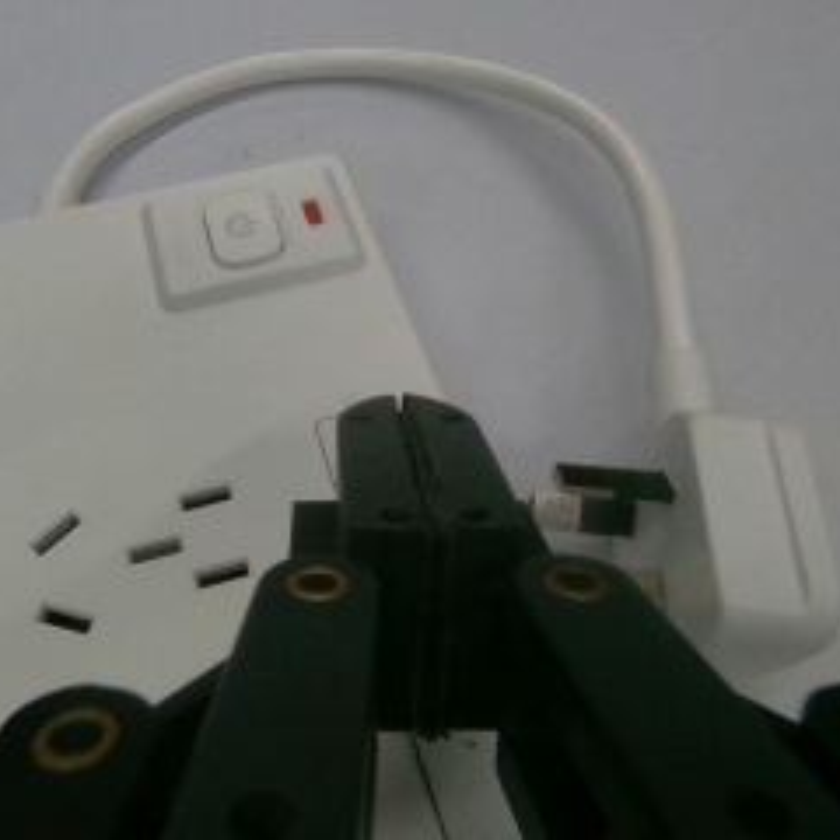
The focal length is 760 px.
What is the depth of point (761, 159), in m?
0.19
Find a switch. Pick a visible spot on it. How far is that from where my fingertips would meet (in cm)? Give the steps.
Where the fingertips would meet: at (383, 470), depth ≈ 11.4 cm
Switch: at (250, 232), depth ≈ 14.3 cm
Ahead = object depth − fingertip depth = 14.3 − 11.4 = 2.9 cm
Right of the fingertips ≈ -2.3 cm
Down from the fingertips ≈ -4.3 cm
Straight-line distance = √(ahead² + right² + down²) = √(2.9² + (-2.3)² + (-4.3)²) = 5.7 cm
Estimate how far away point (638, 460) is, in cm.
14.9
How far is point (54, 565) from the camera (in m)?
0.11
